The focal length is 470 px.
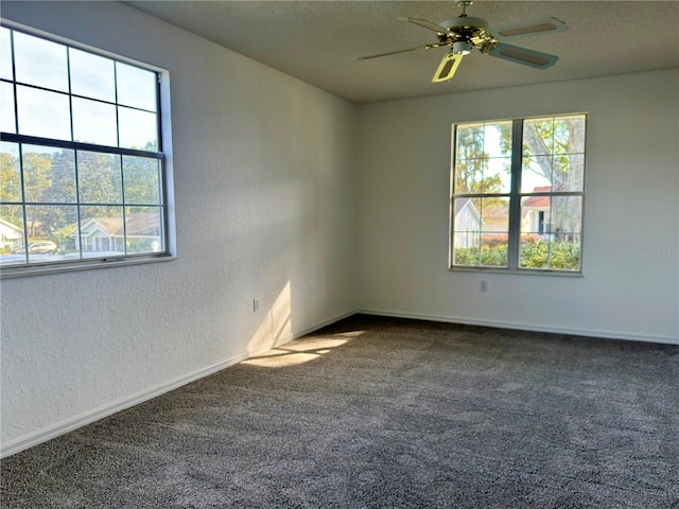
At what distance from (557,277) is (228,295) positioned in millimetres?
3370

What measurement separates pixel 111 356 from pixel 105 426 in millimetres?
425

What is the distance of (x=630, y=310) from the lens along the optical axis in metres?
4.63

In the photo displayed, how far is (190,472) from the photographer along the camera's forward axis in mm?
2301

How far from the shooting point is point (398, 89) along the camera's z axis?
5.05 m

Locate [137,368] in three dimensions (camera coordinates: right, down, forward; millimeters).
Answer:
(-1366, 771, 3154)

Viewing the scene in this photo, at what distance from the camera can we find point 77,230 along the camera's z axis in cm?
284

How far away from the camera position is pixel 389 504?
2043 millimetres

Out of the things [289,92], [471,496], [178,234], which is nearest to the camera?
[471,496]

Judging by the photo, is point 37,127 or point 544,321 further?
point 544,321

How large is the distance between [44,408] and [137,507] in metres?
1.00

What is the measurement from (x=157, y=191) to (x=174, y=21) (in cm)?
118

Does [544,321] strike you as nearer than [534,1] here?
No

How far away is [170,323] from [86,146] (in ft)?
4.31

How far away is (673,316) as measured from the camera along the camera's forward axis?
4.48 meters

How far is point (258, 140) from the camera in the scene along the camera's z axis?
4176 mm

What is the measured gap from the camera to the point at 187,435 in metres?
2.69

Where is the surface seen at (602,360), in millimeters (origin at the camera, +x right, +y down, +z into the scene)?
(2252, 905, 4004)

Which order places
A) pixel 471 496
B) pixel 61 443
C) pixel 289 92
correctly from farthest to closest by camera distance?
pixel 289 92 → pixel 61 443 → pixel 471 496

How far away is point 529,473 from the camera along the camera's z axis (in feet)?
7.47

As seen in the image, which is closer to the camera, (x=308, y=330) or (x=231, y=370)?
(x=231, y=370)

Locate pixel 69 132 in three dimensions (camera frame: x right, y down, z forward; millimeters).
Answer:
(-1596, -724, 2760)

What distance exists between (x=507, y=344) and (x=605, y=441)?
6.41 feet
